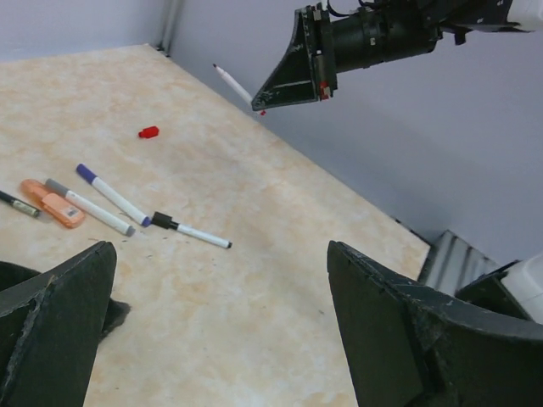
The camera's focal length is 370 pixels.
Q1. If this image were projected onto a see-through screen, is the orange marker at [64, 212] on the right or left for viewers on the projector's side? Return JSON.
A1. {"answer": "left"}

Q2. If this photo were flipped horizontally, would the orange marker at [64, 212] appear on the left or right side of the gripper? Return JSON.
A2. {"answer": "right"}

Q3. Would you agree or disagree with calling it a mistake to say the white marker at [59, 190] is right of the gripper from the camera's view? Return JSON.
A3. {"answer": "agree"}

